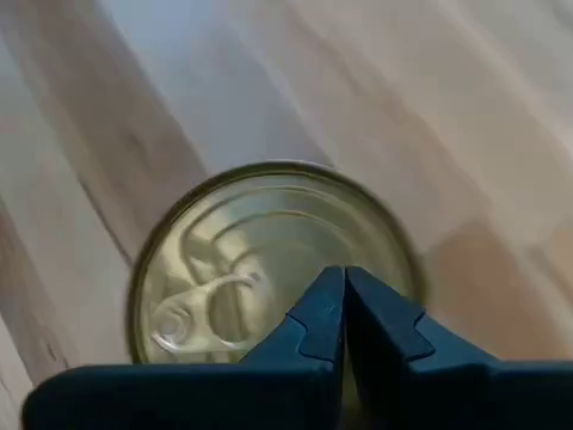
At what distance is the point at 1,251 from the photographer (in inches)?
5.86

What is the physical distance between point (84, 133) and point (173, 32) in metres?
0.059

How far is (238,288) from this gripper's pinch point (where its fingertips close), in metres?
0.047

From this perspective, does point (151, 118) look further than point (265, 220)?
Yes

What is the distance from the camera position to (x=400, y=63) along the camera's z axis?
0.171 meters

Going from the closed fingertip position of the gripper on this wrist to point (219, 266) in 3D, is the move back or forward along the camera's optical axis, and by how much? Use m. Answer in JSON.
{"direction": "forward", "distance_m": 0.032}

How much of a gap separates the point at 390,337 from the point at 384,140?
4.39 inches

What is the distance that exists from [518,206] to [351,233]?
7.2 centimetres

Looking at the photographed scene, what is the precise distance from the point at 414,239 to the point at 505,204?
0.137 ft

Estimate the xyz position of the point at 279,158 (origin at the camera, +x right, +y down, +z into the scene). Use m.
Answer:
(-0.002, -0.023, 0.158)

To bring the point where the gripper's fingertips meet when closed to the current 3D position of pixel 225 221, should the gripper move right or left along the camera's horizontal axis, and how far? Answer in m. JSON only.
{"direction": "left", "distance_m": 0.040}

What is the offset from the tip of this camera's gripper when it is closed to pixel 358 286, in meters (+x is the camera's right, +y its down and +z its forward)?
(-0.001, -0.002, -0.019)

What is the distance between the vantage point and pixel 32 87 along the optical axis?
0.552ft

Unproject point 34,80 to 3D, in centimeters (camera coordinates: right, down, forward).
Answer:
(-10.6, -5.7, 16.9)

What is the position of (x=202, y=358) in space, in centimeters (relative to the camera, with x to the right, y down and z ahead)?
(-2.8, 4.9, 13.3)

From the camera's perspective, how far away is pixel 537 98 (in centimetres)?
16.6

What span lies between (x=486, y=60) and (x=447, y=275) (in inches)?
4.04

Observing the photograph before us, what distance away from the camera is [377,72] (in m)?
0.170

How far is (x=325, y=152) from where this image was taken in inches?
6.26

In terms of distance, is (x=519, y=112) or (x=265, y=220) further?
(x=519, y=112)

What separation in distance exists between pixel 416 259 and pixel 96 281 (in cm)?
11.9

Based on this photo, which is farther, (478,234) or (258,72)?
(258,72)

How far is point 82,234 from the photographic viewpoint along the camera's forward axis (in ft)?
0.493

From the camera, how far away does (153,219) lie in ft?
0.497

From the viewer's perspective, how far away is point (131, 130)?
0.532ft
